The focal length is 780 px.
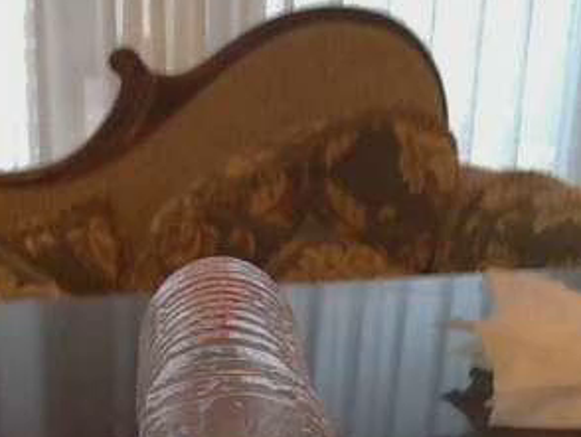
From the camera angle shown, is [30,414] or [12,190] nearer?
[30,414]

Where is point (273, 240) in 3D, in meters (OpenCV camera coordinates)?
(-0.036, 0.043, 1.522)

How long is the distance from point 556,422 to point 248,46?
4.860ft

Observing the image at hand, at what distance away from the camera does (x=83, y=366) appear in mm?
384

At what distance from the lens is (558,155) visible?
2.859 metres

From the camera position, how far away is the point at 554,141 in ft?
9.283

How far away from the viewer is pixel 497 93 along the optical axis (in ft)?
8.823

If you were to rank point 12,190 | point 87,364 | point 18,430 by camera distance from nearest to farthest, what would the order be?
1. point 18,430
2. point 87,364
3. point 12,190

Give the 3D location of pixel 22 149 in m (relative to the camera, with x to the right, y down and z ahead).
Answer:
(-0.757, -0.197, 2.143)

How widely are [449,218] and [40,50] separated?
1.208 m

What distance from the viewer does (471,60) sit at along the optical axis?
2.634m

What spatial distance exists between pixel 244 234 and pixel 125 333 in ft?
3.526

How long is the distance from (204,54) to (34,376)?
79.37 inches

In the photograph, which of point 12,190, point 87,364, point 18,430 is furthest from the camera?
point 12,190

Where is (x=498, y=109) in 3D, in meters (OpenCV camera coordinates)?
(0.680, -0.355, 2.704)

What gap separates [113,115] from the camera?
1.668 m

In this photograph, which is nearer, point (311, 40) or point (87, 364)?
point (87, 364)

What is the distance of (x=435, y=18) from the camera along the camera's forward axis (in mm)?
2561

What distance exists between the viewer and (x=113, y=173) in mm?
1654

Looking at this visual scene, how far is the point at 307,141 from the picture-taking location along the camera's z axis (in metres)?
1.577

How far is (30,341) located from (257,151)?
119.4 centimetres

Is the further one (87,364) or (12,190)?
(12,190)

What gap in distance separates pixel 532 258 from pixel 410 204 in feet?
0.961
